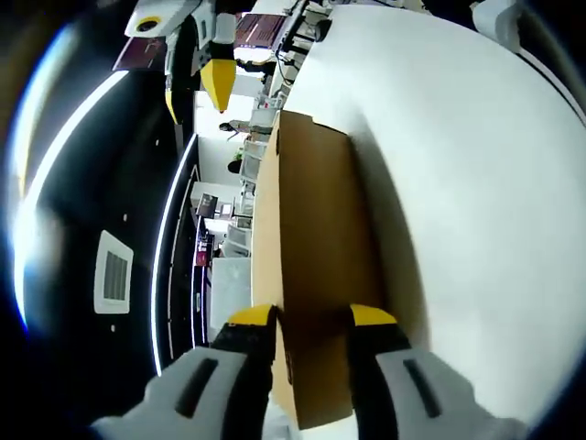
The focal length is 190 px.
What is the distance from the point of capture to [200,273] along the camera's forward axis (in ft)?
17.944

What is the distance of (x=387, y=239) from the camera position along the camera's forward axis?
164mm

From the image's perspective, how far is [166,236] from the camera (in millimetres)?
4258

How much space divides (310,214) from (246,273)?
3.583 ft

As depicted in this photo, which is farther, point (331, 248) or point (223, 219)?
point (223, 219)

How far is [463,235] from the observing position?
0.309ft

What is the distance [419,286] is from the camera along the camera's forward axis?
0.401ft

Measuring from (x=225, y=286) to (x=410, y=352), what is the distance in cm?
119.9

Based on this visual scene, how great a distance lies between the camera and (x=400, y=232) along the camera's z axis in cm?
15.0

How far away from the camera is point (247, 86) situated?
4.059 m

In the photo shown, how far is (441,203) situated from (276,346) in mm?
149

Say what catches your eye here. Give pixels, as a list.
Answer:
- ceiling vent (113, 278)
- white table (476, 203)

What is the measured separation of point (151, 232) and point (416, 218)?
4748 millimetres

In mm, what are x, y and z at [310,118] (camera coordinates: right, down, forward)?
(6, -119, 200)

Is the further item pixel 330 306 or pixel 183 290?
pixel 183 290

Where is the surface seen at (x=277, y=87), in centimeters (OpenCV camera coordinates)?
(-32.5, -157.7, 184.9)

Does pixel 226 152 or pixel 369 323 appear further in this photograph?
pixel 226 152

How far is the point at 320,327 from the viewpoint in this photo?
4.28 inches
